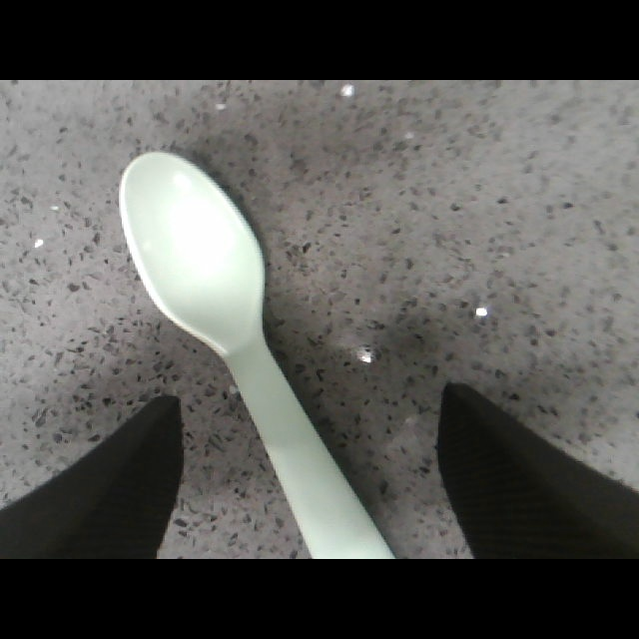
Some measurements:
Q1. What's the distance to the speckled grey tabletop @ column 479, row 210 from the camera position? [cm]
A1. 14.9 centimeters.

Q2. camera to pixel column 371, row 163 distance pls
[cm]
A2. 14.8 centimeters.

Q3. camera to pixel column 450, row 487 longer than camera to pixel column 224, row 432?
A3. No.

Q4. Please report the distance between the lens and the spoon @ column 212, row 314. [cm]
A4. 13.8 centimeters.

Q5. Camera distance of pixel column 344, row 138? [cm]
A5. 14.8 centimeters.

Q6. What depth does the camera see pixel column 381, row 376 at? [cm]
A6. 14.8 centimeters.

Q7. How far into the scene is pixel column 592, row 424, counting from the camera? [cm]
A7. 15.0 centimeters.

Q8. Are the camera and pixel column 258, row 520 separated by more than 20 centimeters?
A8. No.

